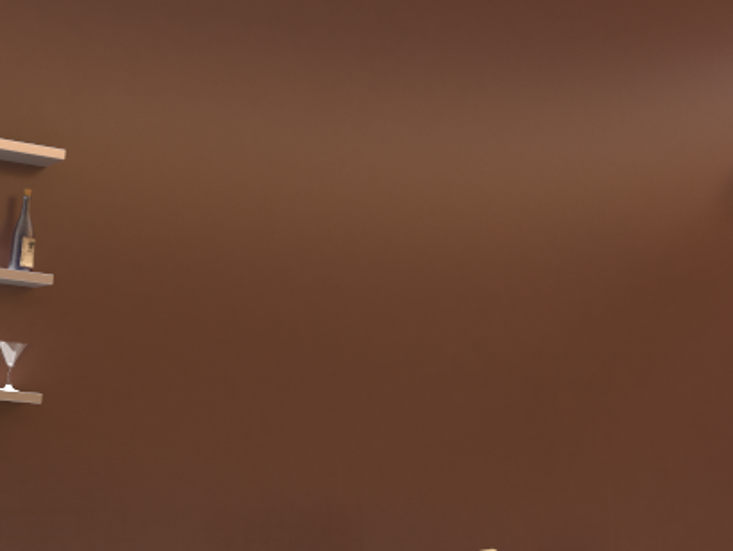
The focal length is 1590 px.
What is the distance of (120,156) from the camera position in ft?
20.2

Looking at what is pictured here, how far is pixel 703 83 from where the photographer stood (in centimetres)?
672

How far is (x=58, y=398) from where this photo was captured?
5997 millimetres

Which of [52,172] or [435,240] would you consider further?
[435,240]

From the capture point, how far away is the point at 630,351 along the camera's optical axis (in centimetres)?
658

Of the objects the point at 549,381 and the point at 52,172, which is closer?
the point at 52,172

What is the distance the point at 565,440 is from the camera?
651 centimetres

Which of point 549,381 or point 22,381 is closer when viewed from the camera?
point 22,381

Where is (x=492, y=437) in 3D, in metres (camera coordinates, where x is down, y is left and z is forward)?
(0.66, -0.52, 6.46)

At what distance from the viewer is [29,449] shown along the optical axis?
594 cm

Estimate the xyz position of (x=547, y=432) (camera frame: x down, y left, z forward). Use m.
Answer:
(0.65, -0.75, 6.50)

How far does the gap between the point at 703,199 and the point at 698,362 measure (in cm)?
69

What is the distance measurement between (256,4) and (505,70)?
1.04 meters

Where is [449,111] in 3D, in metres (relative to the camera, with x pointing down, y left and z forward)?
(-0.66, -0.34, 6.54)

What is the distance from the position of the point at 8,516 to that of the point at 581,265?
2.48m

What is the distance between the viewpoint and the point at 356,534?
20.7ft

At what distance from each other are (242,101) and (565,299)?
153cm

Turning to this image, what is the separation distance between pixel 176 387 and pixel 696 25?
2.65 meters

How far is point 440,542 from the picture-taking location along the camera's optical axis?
6390mm

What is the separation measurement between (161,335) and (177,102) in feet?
2.92

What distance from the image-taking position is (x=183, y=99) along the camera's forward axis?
6.24 meters
